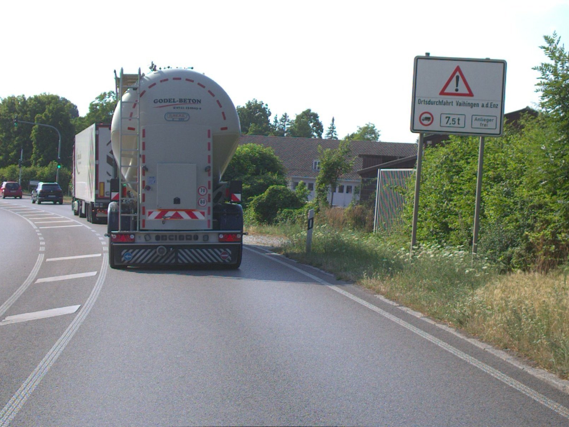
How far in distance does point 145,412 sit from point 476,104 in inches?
500

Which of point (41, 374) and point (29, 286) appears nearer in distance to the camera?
point (41, 374)

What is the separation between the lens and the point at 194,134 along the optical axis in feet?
73.8

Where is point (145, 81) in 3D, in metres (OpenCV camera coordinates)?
(-2.70, -2.55, 23.64)

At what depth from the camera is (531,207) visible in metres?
22.9

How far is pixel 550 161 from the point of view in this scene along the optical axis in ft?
68.0

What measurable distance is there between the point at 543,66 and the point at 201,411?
1289 centimetres

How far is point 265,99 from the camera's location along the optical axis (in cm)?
2296

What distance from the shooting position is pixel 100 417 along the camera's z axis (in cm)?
816

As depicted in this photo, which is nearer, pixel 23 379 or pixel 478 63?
pixel 23 379

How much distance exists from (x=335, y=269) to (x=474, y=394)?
1380cm

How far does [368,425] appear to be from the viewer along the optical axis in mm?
8016

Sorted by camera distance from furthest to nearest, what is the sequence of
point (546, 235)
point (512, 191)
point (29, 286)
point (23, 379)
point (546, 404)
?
point (512, 191), point (546, 235), point (29, 286), point (23, 379), point (546, 404)

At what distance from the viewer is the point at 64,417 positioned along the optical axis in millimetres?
8106

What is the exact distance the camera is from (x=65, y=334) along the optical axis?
12790 mm

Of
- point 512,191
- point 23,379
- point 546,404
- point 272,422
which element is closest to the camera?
point 272,422

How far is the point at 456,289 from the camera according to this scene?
16438 millimetres

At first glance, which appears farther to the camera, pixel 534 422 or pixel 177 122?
pixel 177 122

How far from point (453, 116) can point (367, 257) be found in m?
5.42

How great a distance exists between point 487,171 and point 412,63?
5.65 m

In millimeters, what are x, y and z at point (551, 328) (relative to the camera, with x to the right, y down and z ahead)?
(2465, 1060, 11297)

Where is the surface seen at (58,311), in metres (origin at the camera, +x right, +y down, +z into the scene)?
(-2.80, 1.20, 15.02)

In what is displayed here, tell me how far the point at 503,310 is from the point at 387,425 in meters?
5.51
